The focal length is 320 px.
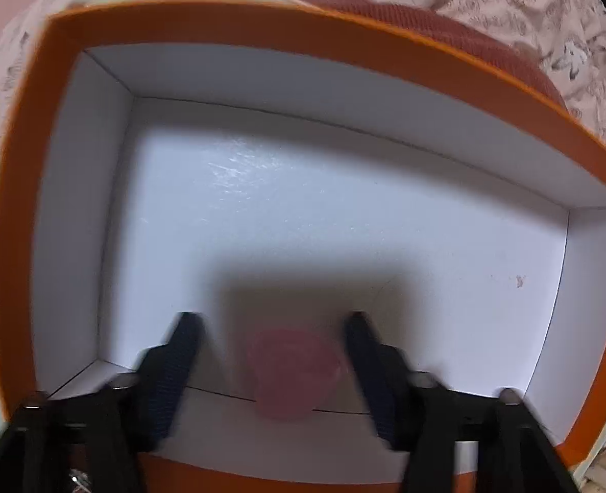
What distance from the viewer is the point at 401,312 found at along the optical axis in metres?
0.138

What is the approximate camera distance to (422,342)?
0.459 ft

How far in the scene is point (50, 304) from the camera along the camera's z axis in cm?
9.3

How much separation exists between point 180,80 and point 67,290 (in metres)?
0.099

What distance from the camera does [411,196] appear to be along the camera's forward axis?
13.4 centimetres

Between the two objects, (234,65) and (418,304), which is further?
(418,304)

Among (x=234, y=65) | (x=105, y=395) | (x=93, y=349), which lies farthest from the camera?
(x=93, y=349)

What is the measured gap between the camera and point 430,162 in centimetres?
13.3

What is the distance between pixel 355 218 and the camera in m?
0.134

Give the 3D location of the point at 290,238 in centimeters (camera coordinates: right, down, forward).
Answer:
(-0.5, -0.3, 13.4)

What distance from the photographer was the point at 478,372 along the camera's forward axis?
0.468 ft

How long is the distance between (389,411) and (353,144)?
103mm

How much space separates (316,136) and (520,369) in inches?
6.78

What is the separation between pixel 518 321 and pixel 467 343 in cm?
3.6

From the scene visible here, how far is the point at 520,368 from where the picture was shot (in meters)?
0.144

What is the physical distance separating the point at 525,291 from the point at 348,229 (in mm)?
108

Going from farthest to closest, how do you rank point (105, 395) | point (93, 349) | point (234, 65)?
point (93, 349) → point (234, 65) → point (105, 395)

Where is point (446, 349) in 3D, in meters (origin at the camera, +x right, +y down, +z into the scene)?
(0.072, 0.051, 0.141)

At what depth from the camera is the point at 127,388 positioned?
0.233 ft

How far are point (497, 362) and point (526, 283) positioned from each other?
0.046 metres

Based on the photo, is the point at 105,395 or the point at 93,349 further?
the point at 93,349

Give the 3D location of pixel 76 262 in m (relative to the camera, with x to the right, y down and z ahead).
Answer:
(-0.095, 0.007, 0.109)

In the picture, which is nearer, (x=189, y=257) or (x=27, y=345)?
(x=27, y=345)
